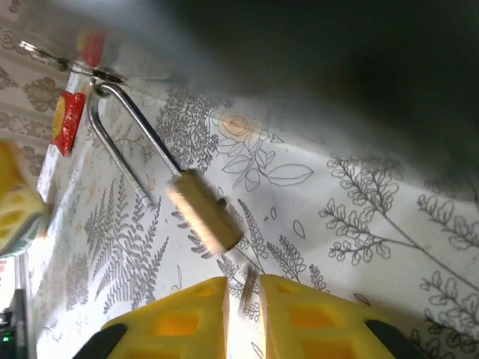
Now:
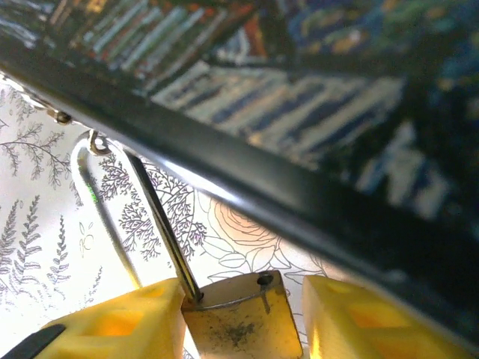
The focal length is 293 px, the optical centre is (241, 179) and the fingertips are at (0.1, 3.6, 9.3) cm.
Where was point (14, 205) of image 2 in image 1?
[112, 183]
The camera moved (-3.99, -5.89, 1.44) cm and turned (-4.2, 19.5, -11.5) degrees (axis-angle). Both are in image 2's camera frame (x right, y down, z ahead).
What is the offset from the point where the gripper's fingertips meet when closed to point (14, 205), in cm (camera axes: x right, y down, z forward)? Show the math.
Same point in image 1: (112, 183)
Lens distortion: small
Without the rotation = (112, 183) rotated by (4.2, -19.5, 11.5) degrees = (-30, 115)
Shift in y = 115 - 205 = -90 px
Pixels from centre = 115 - 179 = -64 px
Depth = (focal length · move down - pixels from centre · move ahead) / shift = (293 · (-5.89) - (-64) · 1.44) / (-90) = (-1725.77 - (-92.16)) / (-90) = -1633.61 / (-90) = 18.2 cm
Right of the camera ≈ -14.3 cm
Down from the camera ≈ 1.6 cm
From the fingertips = (right, down, depth) - fingertips = (-14.3, 1.6, 18.2) - (0.1, 3.6, 9.3) = (-14.4, -2.0, 8.9) cm
Between the fingers? no
